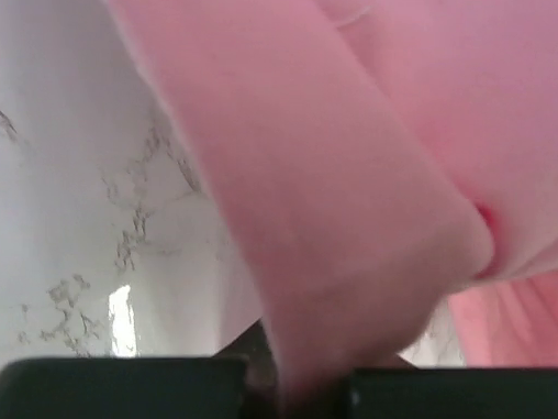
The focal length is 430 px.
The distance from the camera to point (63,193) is 143 mm.
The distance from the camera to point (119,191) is 153 mm.
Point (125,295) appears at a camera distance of 160 mm.
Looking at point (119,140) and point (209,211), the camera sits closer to point (119,140).
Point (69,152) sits 142 mm from the camera.
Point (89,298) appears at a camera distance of 153 mm.
